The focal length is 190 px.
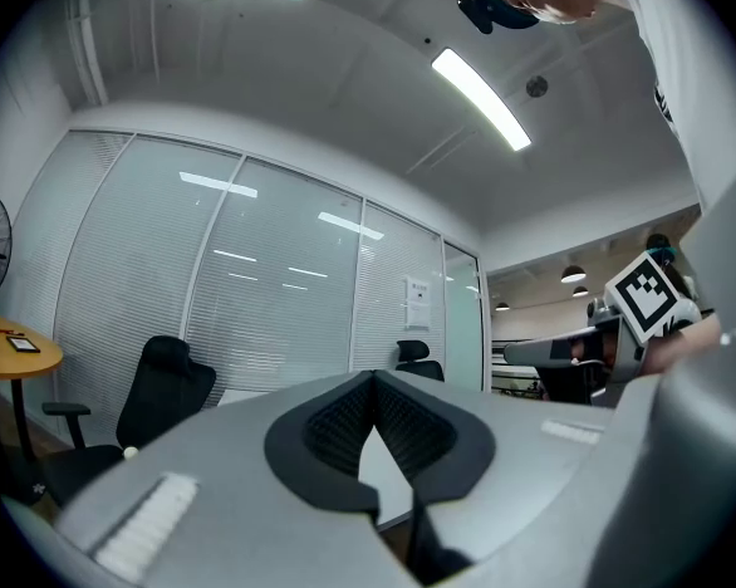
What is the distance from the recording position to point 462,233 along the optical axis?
265.8cm

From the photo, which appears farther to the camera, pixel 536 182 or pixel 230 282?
pixel 536 182

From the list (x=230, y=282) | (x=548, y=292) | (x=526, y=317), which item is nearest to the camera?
(x=230, y=282)

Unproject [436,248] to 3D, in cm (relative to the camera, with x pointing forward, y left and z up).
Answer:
(217.7, -83.4, 55.6)

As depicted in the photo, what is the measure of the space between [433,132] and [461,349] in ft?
9.579

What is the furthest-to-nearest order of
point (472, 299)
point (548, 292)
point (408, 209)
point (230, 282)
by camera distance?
point (548, 292)
point (472, 299)
point (408, 209)
point (230, 282)

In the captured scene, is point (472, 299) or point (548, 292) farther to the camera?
point (548, 292)

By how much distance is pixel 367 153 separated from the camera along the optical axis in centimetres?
187.8

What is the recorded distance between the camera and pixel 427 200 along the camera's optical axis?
2.310 m

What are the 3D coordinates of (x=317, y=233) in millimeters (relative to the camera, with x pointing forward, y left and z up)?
(1401, 398, 470)

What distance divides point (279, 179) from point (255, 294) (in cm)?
94.4

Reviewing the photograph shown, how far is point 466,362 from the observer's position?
217.7cm

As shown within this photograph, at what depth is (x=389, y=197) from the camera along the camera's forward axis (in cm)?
192.4

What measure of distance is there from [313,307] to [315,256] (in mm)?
374

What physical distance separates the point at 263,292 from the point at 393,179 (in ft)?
6.269

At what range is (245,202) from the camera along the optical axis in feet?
3.744

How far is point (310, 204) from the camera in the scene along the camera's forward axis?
4.626ft

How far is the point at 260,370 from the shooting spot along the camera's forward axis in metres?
1.056

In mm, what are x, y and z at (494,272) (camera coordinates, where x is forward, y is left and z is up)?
(2711, -2055, 337)

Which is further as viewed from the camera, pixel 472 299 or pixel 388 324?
pixel 472 299

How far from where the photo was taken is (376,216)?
1759 millimetres

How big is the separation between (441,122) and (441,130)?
0.116m

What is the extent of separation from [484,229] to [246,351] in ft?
12.353
